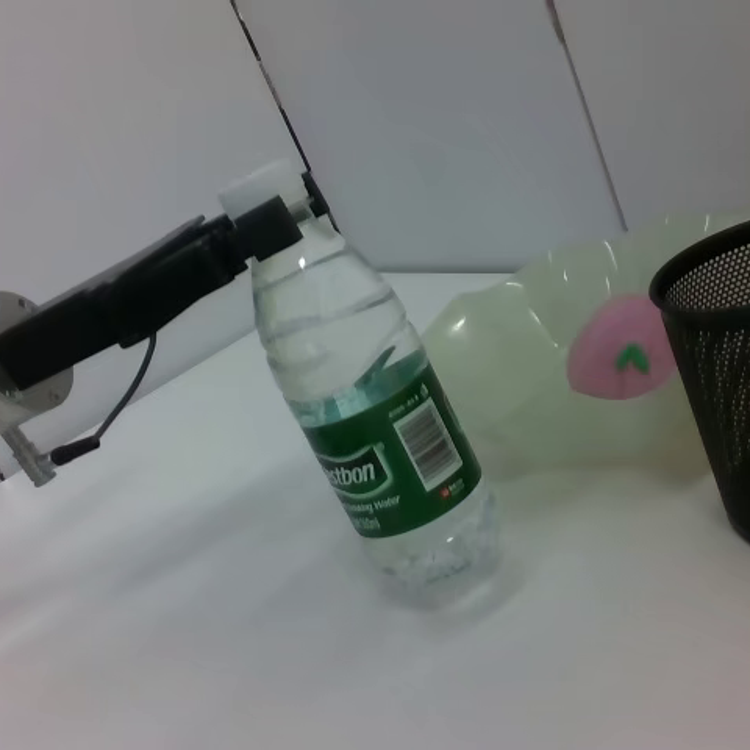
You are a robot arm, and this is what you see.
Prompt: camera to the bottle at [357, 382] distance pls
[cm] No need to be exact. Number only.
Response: 35

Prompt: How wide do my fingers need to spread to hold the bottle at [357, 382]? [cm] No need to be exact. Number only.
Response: 6

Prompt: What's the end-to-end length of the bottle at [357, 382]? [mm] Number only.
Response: 180

